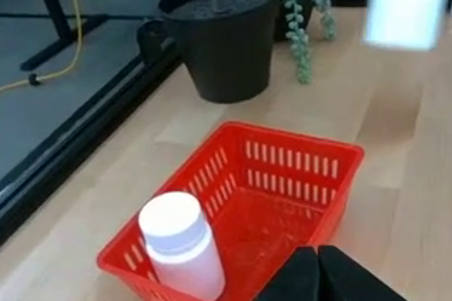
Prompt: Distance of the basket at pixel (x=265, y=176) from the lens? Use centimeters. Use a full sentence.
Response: The estimated depth of the basket at pixel (x=265, y=176) from the camera is 36.0 centimeters.

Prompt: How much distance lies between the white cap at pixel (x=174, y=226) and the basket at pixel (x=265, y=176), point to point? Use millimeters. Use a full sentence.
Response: Measured in 3D, the distance from the white cap at pixel (x=174, y=226) to the basket at pixel (x=265, y=176) is 121 millimeters.

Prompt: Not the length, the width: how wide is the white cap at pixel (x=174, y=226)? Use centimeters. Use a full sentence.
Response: To fit around the white cap at pixel (x=174, y=226), the fingers should spread 3.4 centimeters.

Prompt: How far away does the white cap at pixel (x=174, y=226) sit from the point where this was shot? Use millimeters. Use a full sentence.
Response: The z-distance from the camera to the white cap at pixel (x=174, y=226) is 255 millimeters.

